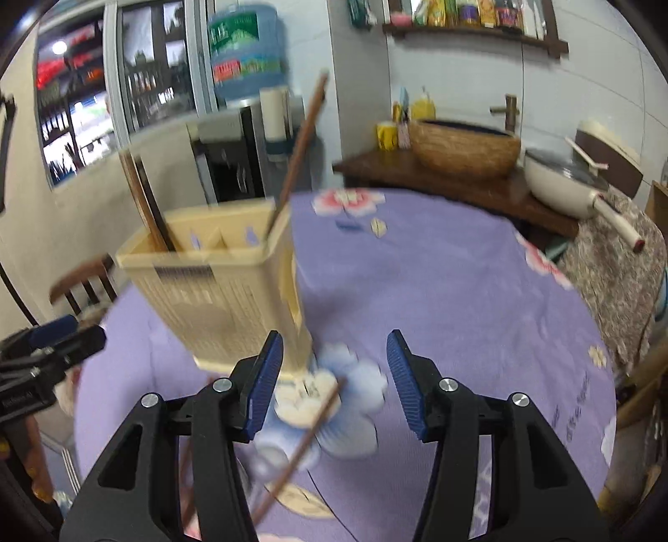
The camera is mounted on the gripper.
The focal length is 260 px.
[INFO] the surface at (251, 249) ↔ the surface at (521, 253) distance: 16 inches
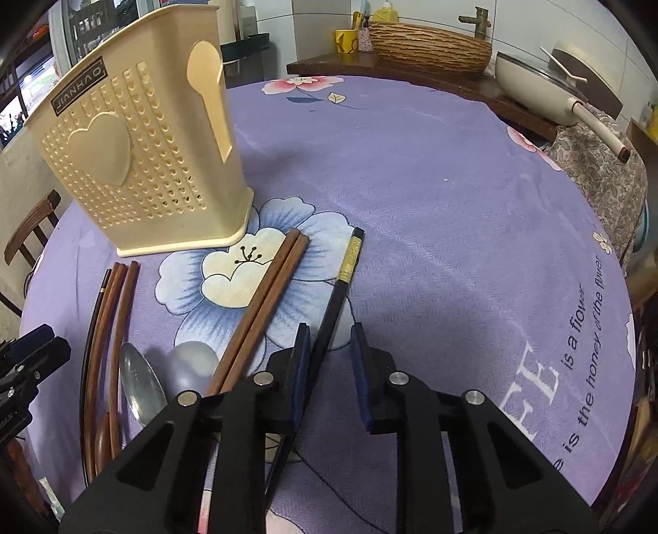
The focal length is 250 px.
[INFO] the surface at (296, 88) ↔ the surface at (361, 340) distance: 18 inches
